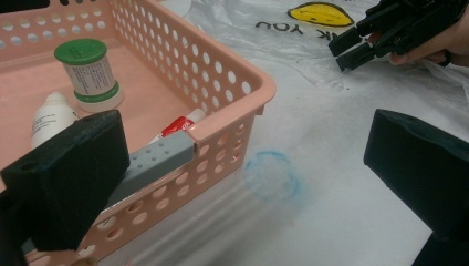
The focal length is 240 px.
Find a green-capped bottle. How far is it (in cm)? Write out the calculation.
Location: (87, 71)
Edge pixels: (71, 81), (109, 68)
Size in the image = √((109 - 71)² + (81 - 68)²) = 40 px
Physical size ≈ 3.3 cm
Distance = focal length · physical size / size in the image = 240 · 3.3 / 40 = 19.8 cm
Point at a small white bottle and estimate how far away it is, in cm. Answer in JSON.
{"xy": [52, 116], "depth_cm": 17.6}
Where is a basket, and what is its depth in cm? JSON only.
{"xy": [221, 61], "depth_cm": 16.9}
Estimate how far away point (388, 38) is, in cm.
27.3
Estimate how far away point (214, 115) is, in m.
0.119
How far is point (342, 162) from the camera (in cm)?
21.3
